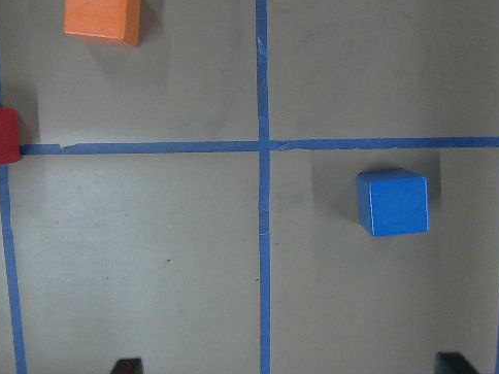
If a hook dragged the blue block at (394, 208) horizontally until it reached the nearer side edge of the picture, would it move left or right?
right

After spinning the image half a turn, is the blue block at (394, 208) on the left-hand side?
yes

